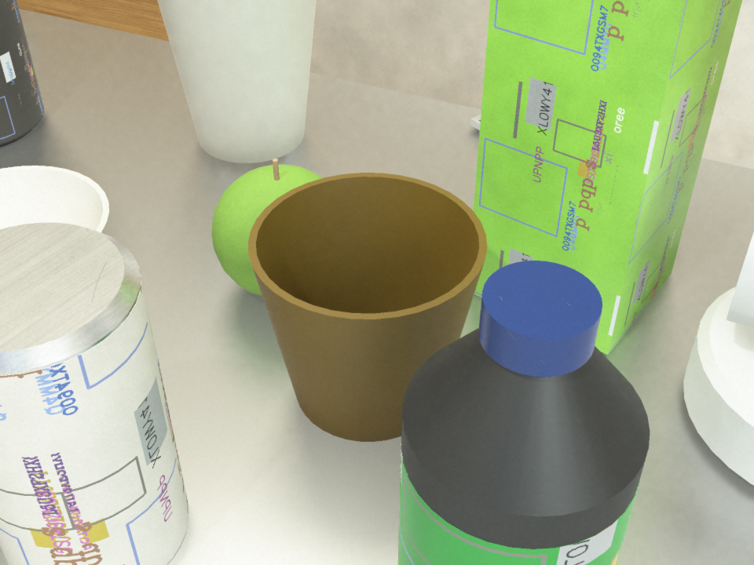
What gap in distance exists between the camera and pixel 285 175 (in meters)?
0.431

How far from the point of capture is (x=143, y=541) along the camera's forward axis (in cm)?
32.1

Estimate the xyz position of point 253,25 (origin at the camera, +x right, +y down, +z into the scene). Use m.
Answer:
(-0.062, -0.130, 0.481)

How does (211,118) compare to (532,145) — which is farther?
(211,118)

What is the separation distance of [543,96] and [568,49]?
0.023 meters

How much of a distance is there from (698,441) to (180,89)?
15.35 inches

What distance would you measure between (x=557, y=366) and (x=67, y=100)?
45.8 centimetres

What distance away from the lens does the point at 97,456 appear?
0.285 m

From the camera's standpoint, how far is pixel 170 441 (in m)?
0.323

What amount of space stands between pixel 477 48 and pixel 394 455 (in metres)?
0.666

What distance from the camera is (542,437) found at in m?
0.240

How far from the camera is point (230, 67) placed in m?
0.498

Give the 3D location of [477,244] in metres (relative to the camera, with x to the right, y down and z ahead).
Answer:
(0.038, -0.014, 0.362)

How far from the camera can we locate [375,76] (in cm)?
103.7

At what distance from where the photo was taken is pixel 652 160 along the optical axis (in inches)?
14.22

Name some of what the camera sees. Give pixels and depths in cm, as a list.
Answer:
- cup (364, 270): 41.5 cm

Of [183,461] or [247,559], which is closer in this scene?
[247,559]
